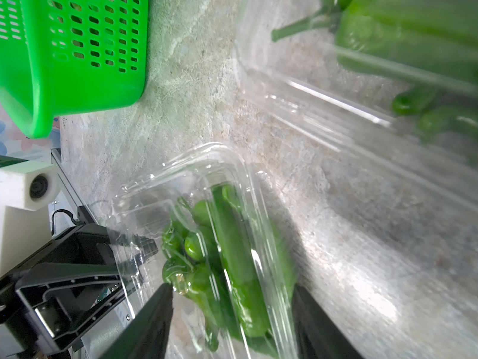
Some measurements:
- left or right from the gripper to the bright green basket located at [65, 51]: left
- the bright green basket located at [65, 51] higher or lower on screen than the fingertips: higher
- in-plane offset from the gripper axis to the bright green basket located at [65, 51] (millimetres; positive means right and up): [-124, 100]
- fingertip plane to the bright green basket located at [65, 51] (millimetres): 105
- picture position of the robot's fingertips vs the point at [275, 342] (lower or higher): higher
